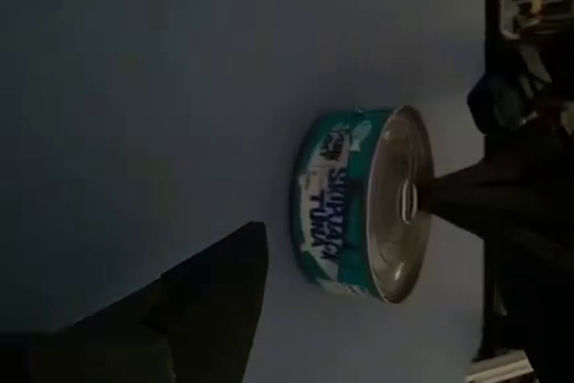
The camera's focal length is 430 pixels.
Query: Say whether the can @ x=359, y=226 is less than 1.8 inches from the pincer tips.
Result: no
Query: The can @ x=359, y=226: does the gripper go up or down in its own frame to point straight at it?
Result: down
